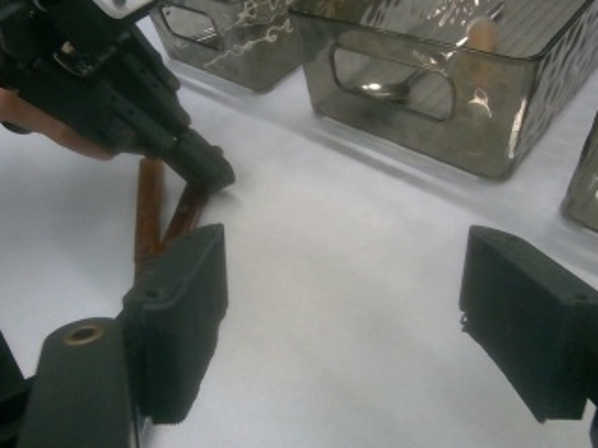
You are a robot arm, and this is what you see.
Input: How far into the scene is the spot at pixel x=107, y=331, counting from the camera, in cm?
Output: Roughly 6.5 centimetres
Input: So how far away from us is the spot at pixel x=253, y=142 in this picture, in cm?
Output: Roughly 30.0 centimetres
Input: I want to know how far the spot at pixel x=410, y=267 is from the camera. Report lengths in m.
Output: Roughly 0.206 metres
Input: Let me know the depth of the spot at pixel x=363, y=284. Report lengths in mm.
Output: Roughly 205 millimetres
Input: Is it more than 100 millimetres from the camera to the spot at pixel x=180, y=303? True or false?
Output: False
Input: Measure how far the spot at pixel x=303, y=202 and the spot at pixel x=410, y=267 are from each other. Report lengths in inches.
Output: Roughly 3.1 inches
